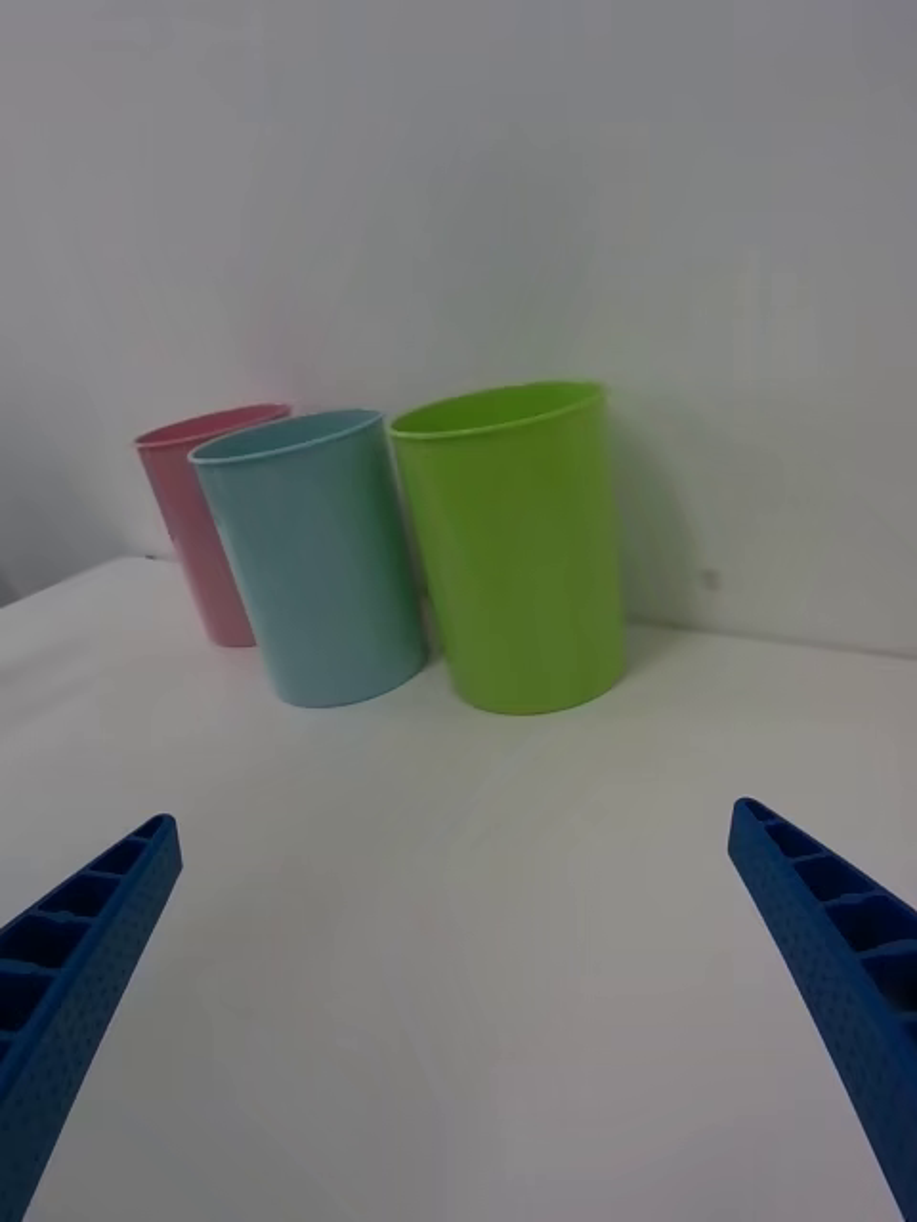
<question>Is the light blue bin at column 314, row 537's width bigger than 20 cm? Answer yes or no.</question>
<answer>No</answer>
<question>How long is the light blue bin at column 314, row 537, measured along its longest visible side in cm?</question>
<answer>About 25.7 cm</answer>
<question>What is the distance between the light blue bin at column 314, row 537 and the pink bin at column 163, row 455, measured point to point in cm?</question>
<answer>About 22.3 cm</answer>
<question>is the lime green bin at column 514, row 520 over 6.5 cm wide
Answer yes or no.</question>
<answer>Yes</answer>
<question>The pink bin at column 163, row 455 or the lime green bin at column 514, row 520: which one is nearer the camera?</question>
<answer>The lime green bin</answer>
<question>Tell me how far into the scene the light blue bin at column 314, row 537 sits, measured from the camera. Give it in cm.</question>
<answer>About 55.5 cm</answer>
<question>Need the lime green bin at column 514, row 520's length. Give it in cm.</question>
<answer>About 25.1 cm</answer>
